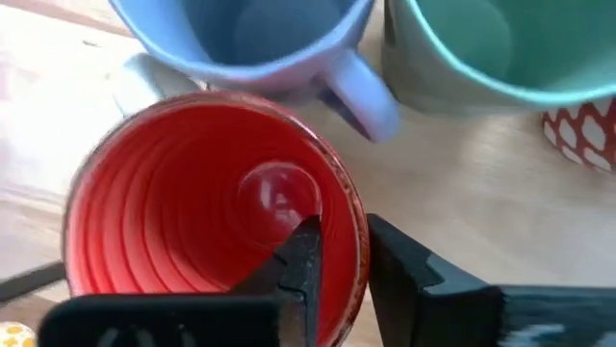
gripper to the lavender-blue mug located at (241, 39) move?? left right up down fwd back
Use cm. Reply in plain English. 5.4 centimeters to the left, 6.6 centimeters up and 10.7 centimeters forward to reach the lavender-blue mug located at (241, 39).
